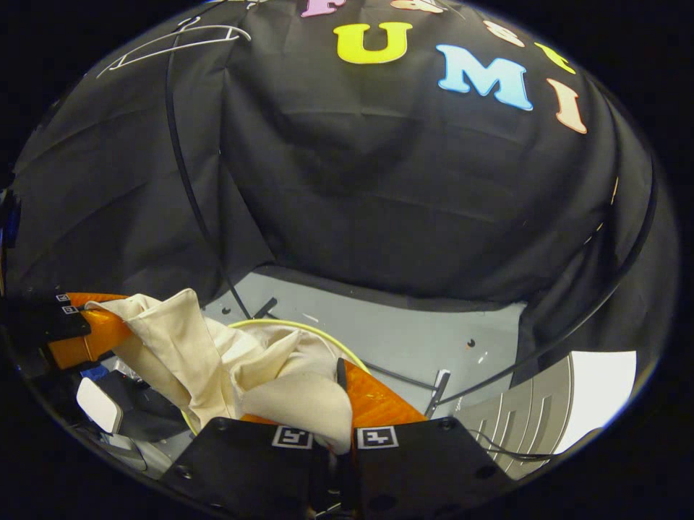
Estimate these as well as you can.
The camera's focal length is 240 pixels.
- Could you figure out which of pixel [408, 132] and pixel [308, 234] is farther away? Use a full sentence.
- Depth comparison of pixel [408, 132] and pixel [308, 234]: the farther is pixel [308, 234].
- Estimate the distance between the camera and pixel [393, 367]. Tell me briefly.
- The camera is separated from pixel [393, 367] by 82.6 centimeters.
- Could you work out the distance between pixel [408, 132] and pixel [308, 234]? Use a full sentence.
- Measured in 3D, the distance from pixel [408, 132] to pixel [308, 234] is 63.6 centimeters.
- At what distance from the camera does pixel [433, 341] appear? Tell me briefly.
- The z-distance from the camera to pixel [433, 341] is 90.9 centimeters.
- How much distance separates the camera from pixel [460, 183]? Tell me briefly.
- The camera's distance to pixel [460, 183] comes out to 73.2 centimeters.
- How far back from the lens is pixel [248, 265]? Use a full sentence.
- The estimated depth of pixel [248, 265] from the camera is 117.4 centimeters.
- Along the viewing direction, how far away is pixel [226, 258]? Tell me briefly.
- The range from the camera to pixel [226, 258] is 114.1 centimeters.
